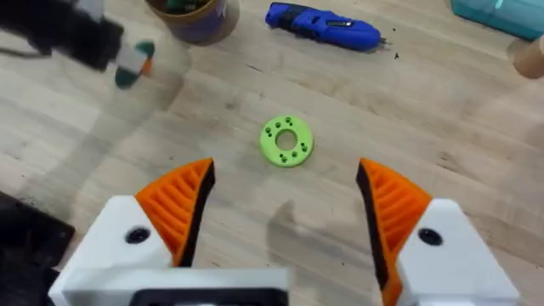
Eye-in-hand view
<question>Depth estimate for the bucket at pixel 195,15, please. [inches] Leave out the unit.</question>
<answer>19.6</answer>
<question>Depth estimate for pixel 246,100, please. [inches] Leave out the unit.</question>
<answer>22.2</answer>
<question>Depth estimate for pixel 325,221, please. [inches] Leave out the unit.</question>
<answer>20.3</answer>
